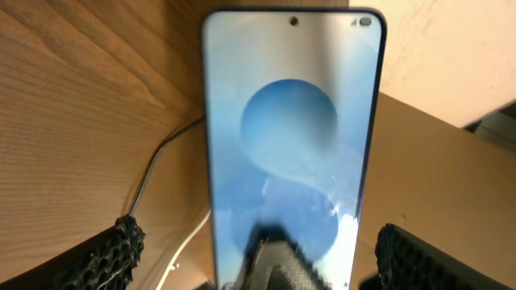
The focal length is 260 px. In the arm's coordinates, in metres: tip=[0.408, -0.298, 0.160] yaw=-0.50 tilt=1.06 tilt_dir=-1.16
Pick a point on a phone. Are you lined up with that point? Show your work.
Phone: at (293, 60)
Spot straight below the gripper: (16, 55)
Error right in the picture ≈ 0.059 m
Error up in the picture ≈ 0.027 m
Picture right, in the arm's axes = (cos(yaw), sin(yaw)) = (cos(-0.50), sin(-0.50)) = (0.878, -0.479)
Picture up, in the arm's axes = (-sin(yaw), cos(yaw)) = (0.479, 0.878)
Move = error right · picture right + error up · picture up = 0.059 · (0.878, -0.479) + 0.027 · (0.479, 0.878) = (0.065, -0.005) m
Goal = tip + move = (0.408, -0.298) + (0.065, -0.005) = (0.473, -0.303) m
Length of the move = √(0.065² + (-0.005)²) = 0.065 m
Lined up (within 0.02 m)? 0.065 ≥ 0.02, so no
